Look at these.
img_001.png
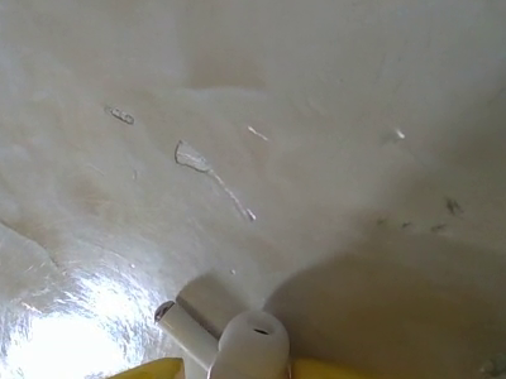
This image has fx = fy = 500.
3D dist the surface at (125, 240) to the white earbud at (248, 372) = 4.0cm
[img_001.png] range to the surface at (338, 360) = 8.8cm
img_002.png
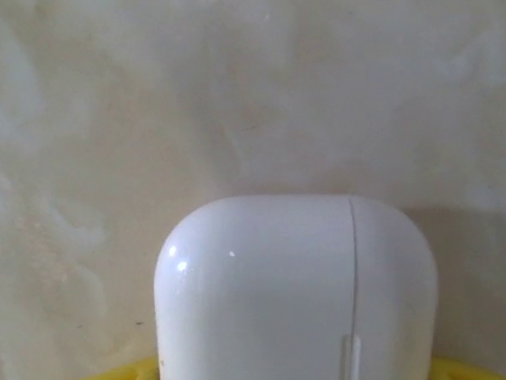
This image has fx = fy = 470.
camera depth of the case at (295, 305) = 6.7cm
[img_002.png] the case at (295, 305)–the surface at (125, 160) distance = 3.9cm
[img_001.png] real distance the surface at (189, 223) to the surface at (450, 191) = 4.7cm
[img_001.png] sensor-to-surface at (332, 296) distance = 8.3cm
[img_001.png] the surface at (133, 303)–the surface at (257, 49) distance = 6.9cm
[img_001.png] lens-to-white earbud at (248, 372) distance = 8.3cm
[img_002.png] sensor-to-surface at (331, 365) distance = 6.8cm
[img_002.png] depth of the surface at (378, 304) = 6.6cm
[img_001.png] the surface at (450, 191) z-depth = 6.5cm
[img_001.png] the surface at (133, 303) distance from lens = 11.4cm
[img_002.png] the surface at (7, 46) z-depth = 8.0cm
